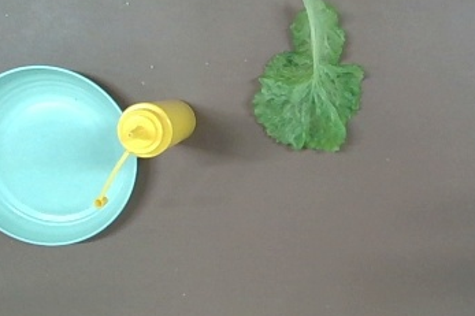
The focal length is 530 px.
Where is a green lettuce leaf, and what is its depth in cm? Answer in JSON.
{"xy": [305, 101], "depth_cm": 58.3}
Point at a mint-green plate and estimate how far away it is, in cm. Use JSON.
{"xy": [39, 149], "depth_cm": 59.3}
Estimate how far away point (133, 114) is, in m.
0.447
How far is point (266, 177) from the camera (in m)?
0.609
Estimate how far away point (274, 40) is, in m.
0.586
